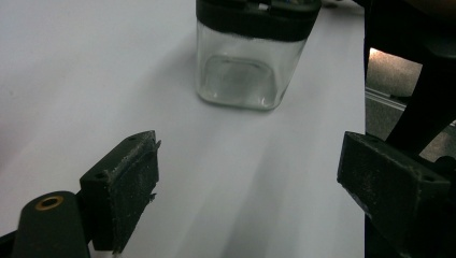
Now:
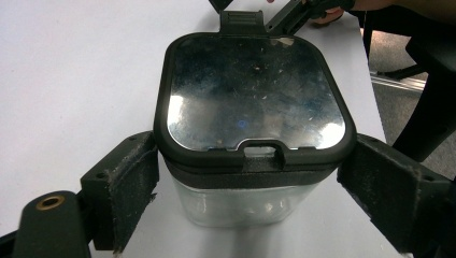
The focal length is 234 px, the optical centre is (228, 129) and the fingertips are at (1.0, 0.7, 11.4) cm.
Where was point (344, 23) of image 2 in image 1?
[351, 9]
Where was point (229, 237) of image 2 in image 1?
[229, 117]
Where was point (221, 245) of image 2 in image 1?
[221, 124]
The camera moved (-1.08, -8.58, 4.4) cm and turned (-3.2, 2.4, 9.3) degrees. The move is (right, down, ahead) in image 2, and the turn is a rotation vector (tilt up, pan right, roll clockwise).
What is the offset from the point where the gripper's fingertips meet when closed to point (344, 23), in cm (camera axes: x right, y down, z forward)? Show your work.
Match in image 1: (351, 9)
Lens distortion: small
Corrected for the turn = (351, 9) rotated by (3.2, -2.4, -9.3) degrees = (320, -23)
Disparity in y = -23 - 23 = -46 px
Pixels from centre = -23 - 129 = -152 px
Depth = (focal length · move down - pixels from centre · move ahead) / disparity = (234 · (-8.58) - (-152) · 4.4) / (-46) = (-2007.72 - (-668.8)) / (-46) = -1338.92 / (-46) = 29.1 cm
Right of the camera ≈ 14.6 cm
Down from the camera ≈ -13.3 cm
Offset = (right, down, depth) - fingertips = (14.6, -13.3, 29.1) - (1.0, 0.7, 11.4) = (13.6, -14.0, 17.7) cm
Would closing now pinch that exact spot? no
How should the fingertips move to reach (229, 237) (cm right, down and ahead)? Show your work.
Match in image 1: (229, 117)
Lens distortion: small
Corrected for the turn = (229, 117) rotated by (3.2, -2.4, -9.3) degrees = (216, 105)
Disparity in y = 105 - 237 = -132 px
Pixels from centre = 105 - 129 = -24 px
Depth = (focal length · move down - pixels from centre · move ahead) / disparity = (234 · (-8.58) - (-24) · 4.4) / (-132) = (-2007.72 - (-105.6)) / (-132) = -1902.12 / (-132) = 14.4 cm
Right of the camera = (x - centre x) · depth / focal length = (229 - 228) · 14.4 / 234 = 0.1 cm
Down from the camera = (y - centre y) · depth / focal length = (237 - 129) · 14.4 / 234 = 6.6 cm
Offset = (right, down, depth) - fingertips = (0.1, 6.6, 14.4) - (1.0, 0.7, 11.4) = (-0.9, 5.9, 3.0) cm
Would closing now pinch that exact spot? no
